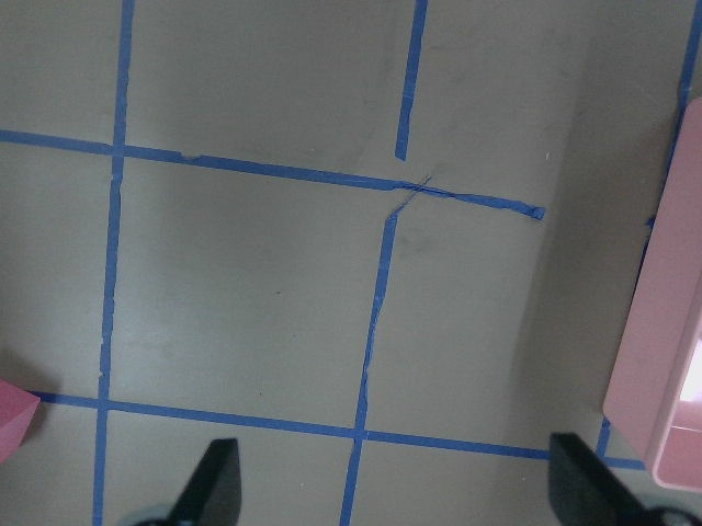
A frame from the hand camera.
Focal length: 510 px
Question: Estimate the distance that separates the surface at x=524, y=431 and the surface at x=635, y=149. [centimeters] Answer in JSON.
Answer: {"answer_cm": 27.7}

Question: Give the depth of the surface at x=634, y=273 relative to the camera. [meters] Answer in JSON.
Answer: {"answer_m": 0.464}

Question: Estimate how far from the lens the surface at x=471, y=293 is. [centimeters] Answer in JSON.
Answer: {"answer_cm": 46.4}

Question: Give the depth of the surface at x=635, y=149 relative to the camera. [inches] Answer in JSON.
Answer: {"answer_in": 17.5}

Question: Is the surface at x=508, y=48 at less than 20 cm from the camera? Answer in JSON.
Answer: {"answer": false}

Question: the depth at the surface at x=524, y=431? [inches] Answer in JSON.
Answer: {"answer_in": 19.2}

